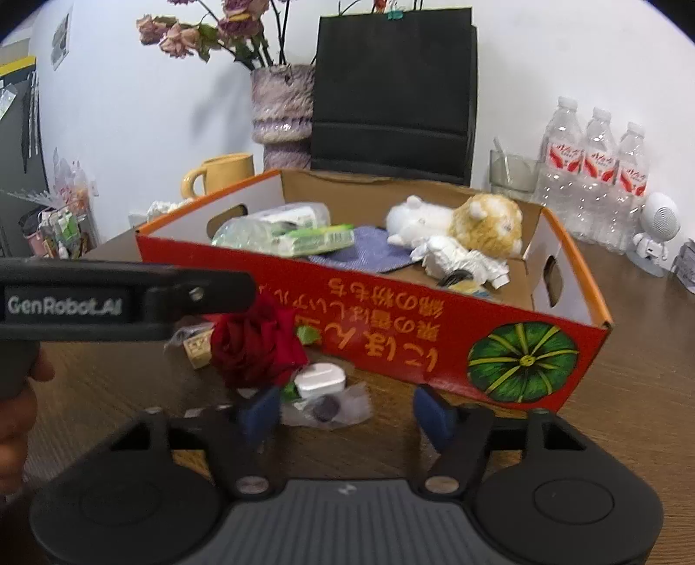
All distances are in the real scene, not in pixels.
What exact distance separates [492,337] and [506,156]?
44.2 cm

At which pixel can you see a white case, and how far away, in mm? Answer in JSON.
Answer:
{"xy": [319, 380], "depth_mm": 172}

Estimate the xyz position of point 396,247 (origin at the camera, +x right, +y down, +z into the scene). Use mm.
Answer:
(50, -67, 329)

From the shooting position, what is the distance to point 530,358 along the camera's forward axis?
145mm

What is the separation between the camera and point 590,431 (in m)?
0.15

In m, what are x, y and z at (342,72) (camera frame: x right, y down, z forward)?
(-0.010, -0.370, 0.399)

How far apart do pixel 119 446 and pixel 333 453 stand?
11.0 centimetres

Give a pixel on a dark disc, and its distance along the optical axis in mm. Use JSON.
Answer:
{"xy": [326, 409], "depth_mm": 167}

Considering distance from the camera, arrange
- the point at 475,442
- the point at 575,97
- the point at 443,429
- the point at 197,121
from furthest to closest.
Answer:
the point at 197,121, the point at 575,97, the point at 443,429, the point at 475,442

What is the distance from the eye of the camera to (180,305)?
0.10m

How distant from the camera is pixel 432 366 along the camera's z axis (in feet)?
0.57

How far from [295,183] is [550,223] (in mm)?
303

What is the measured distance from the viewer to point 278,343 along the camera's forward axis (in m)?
0.17

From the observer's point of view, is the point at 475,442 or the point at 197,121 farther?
the point at 197,121

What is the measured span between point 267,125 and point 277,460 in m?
0.54

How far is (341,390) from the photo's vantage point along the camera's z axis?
175mm

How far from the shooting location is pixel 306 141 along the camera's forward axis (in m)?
0.52

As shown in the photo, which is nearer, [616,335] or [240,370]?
[240,370]

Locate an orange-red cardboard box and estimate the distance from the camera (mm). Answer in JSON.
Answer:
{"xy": [391, 322], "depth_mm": 167}

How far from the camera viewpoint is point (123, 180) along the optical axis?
977 mm
